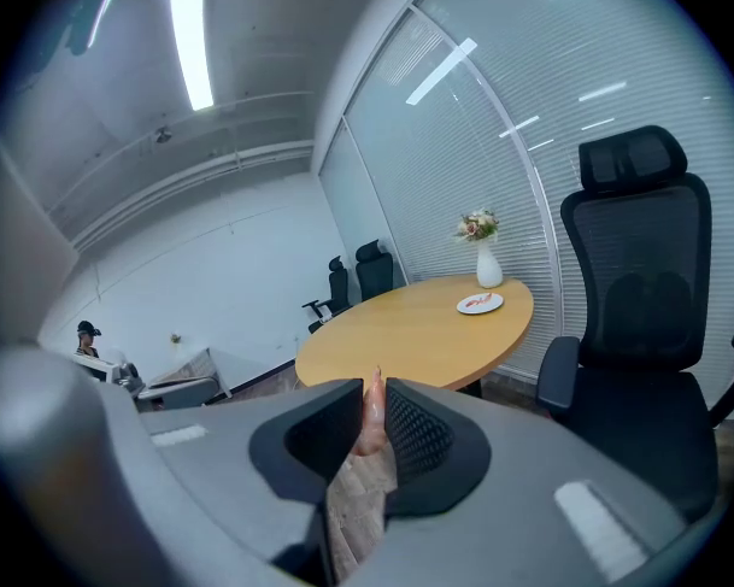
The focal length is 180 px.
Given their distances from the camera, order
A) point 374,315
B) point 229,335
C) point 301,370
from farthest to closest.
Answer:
point 229,335 > point 374,315 > point 301,370

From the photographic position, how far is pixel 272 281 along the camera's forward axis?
7.622ft

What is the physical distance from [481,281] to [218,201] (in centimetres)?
309.9

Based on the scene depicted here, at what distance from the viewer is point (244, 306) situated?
85.76 inches

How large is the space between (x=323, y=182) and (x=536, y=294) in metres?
2.584

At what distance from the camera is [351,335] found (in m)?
0.732

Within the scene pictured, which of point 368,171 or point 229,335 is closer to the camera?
point 368,171

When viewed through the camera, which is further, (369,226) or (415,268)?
(369,226)

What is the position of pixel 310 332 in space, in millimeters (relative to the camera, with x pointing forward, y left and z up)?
(2291, 736, -501)

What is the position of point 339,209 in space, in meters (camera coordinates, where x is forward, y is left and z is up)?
(2.152, 0.354, 1.061)

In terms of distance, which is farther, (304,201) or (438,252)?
(304,201)

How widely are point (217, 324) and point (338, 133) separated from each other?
269.8 centimetres

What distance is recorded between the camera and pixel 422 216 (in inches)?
44.62

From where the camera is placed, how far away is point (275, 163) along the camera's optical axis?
2.258m

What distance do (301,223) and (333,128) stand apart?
1.328m

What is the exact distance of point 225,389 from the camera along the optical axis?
2.005 metres

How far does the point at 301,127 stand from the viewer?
79.13 inches

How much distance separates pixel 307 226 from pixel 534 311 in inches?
104.63

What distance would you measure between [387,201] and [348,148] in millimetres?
724

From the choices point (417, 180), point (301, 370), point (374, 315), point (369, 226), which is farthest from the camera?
point (369, 226)

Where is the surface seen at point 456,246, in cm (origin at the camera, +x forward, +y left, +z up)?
(101.4, -54.1, 28.6)

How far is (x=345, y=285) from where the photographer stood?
221.0cm

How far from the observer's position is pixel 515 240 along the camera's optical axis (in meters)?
0.693
